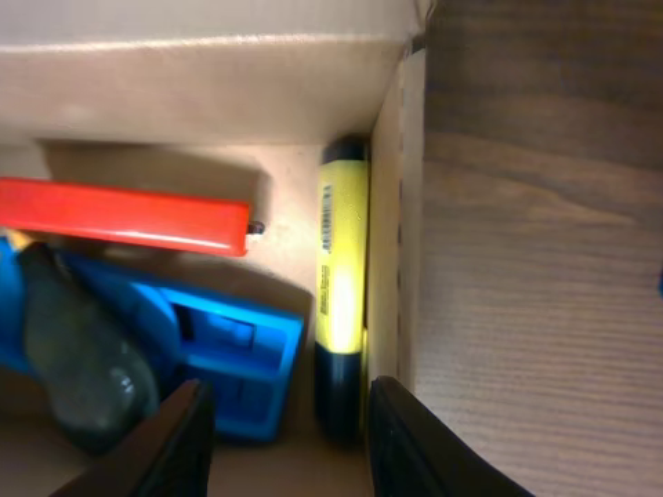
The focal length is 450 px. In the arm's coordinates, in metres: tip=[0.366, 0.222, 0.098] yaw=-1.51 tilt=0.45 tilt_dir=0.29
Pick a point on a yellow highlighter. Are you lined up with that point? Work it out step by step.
Yellow highlighter: at (340, 340)
Going straight down, the gripper lands at: (314, 332)
Gap right in the picture ≈ 0.011 m
Gap up in the picture ≈ -0.001 m
Picture right, in the arm's axes = (cos(yaw), sin(yaw)) = (cos(-1.51), sin(-1.51)) = (0.061, -0.998)
Picture up, in the arm's axes = (-sin(yaw), cos(yaw)) = (0.998, 0.061)
Move = gap right × picture right + gap up × picture up = 0.011 × (0.061, -0.998) + (-0.001) × (0.998, 0.061) = (0.000, -0.011) m
New position = tip + move = (0.366, 0.222) + (0.000, -0.011) = (0.366, 0.211) m
Length of the move = √(0.000² + (-0.011)²) = 0.011 m
Lined up (within 0.02 m)? 0.011 < 0.02, so yes
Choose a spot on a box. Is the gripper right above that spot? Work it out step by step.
Box: at (189, 97)
Going straight down, the gripper lands at: (314, 332)
Gap right in the picture ≈ -0.037 m
Gap up in the picture ≈ 0.083 m
Picture right, in the arm's axes = (cos(yaw), sin(yaw)) = (cos(-1.51), sin(-1.51)) = (0.061, -0.998)
Picture up, in the arm's axes = (-sin(yaw), cos(yaw)) = (0.998, 0.061)
Move = gap right × picture right + gap up × picture up = -0.037 × (0.061, -0.998) + 0.083 × (0.998, 0.061) = (0.081, 0.042) m
New position = tip + move = (0.366, 0.222) + (0.081, 0.042) = (0.447, 0.264) m
Length of the move = √(0.081² + 0.042²) = 0.091 m
Lined up (within 0.02 m)? 0.091 ≥ 0.02, so no
